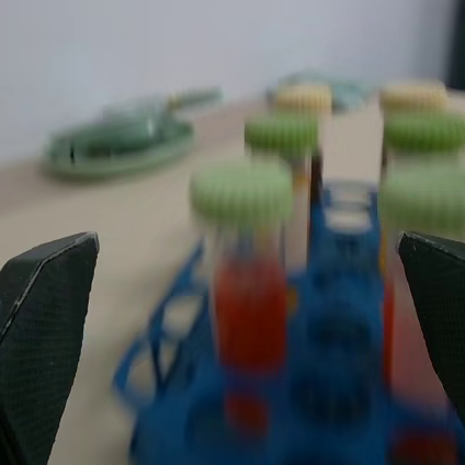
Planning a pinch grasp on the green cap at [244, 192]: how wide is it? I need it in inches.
1.2 in

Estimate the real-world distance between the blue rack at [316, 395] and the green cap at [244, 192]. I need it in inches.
3.0 in

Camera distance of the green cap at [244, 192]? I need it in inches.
5.1 in

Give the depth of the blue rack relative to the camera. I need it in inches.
5.9 in

